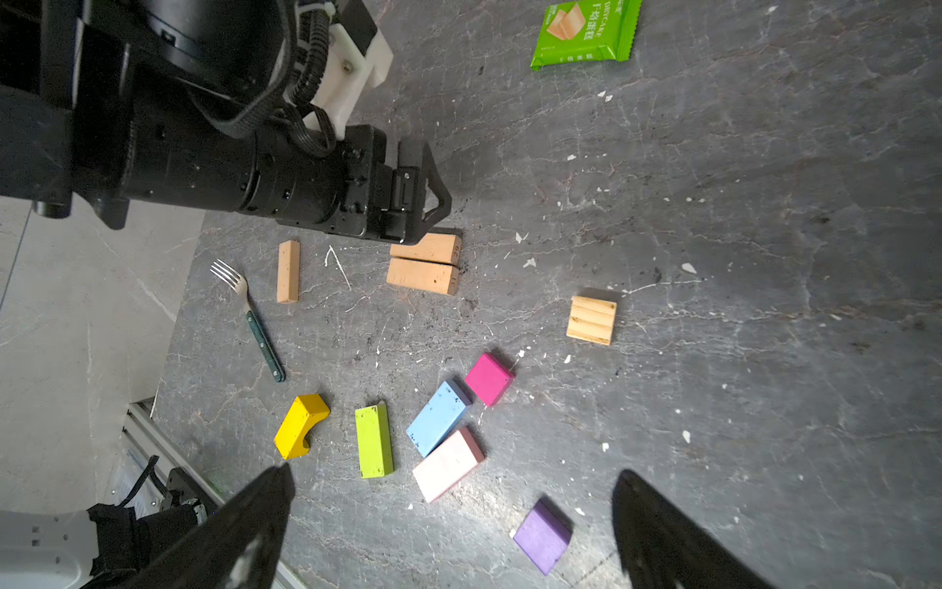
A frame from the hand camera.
In this wrist-camera shot, is the pink block @ column 456, row 457 to the right or the left of the yellow block @ column 309, row 412?
right
Compared with the purple block @ column 541, row 536, is the yellow block @ column 309, row 412 on the right or the left in the picture?
left
Should the gripper move down or up in the image to stay away from the purple block @ column 541, row 536?
up
With respect to the image's vertical axis, is the purple block @ column 541, row 536 displaced down or up from the light blue block @ column 449, row 401?
down
Assess: does a 340 mm forward motion of the gripper leave the fingertips short of the light blue block @ column 449, row 401? Yes or no?
No.
Toward the light blue block @ column 449, row 401, how far does the pink block @ column 456, row 457 need to go in each camera direction: left/right, up/down, forward/back? Report lengths in millimeters. Count right and up and forward as positive.
-6, +40, +11
If the purple block @ column 541, row 536 were slid to the yellow block @ column 309, row 412, which way would it move in the image, down or up?
up
Can you tell whether the yellow block @ column 309, row 412 is farther from the camera or closer to it than the purple block @ column 541, row 536?
farther
